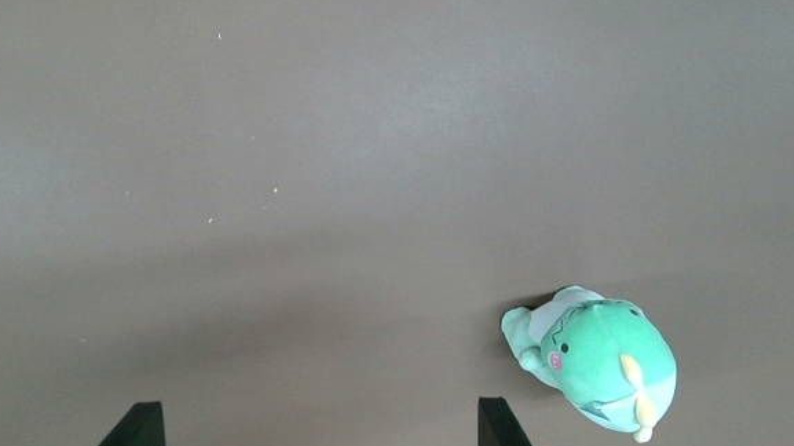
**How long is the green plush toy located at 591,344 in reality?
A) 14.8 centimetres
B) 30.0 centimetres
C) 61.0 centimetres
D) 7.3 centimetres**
A

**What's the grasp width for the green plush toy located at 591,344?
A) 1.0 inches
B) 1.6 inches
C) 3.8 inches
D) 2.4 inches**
C

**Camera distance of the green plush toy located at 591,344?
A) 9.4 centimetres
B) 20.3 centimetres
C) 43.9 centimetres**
C

